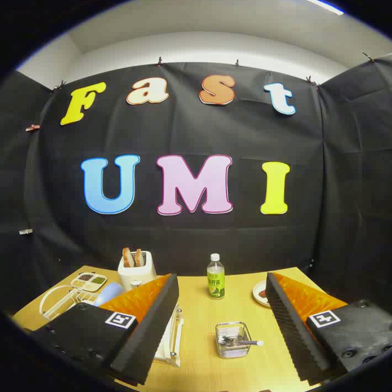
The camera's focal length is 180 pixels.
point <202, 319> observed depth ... 0.45 m
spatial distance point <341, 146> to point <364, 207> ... 0.42 m
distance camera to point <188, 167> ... 0.83 m
